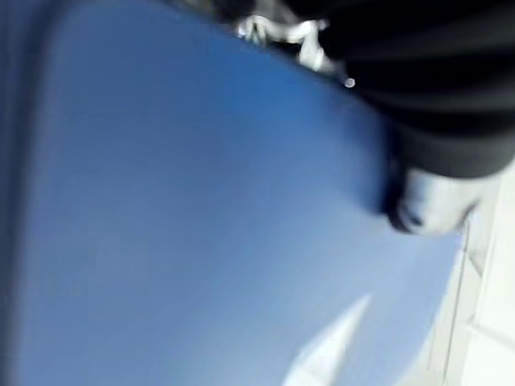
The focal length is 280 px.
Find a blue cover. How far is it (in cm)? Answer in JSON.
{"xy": [206, 226], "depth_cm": 5.0}
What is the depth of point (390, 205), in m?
0.079
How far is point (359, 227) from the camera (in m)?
0.075
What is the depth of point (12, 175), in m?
0.036
